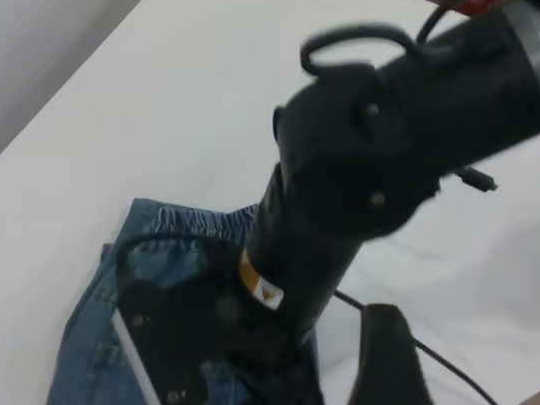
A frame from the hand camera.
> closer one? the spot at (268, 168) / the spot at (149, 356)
spot at (149, 356)
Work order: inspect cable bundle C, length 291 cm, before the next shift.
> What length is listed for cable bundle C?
291 cm
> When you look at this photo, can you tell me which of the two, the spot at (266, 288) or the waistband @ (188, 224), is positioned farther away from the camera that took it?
waistband @ (188, 224)
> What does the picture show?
A black robot arm with visible screws reaches over a blue denim garment on a white surface.
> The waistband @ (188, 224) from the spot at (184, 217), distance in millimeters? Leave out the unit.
10
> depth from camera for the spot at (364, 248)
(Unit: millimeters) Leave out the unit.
646
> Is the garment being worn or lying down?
It is lying flat on a white surface.
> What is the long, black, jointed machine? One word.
Robot
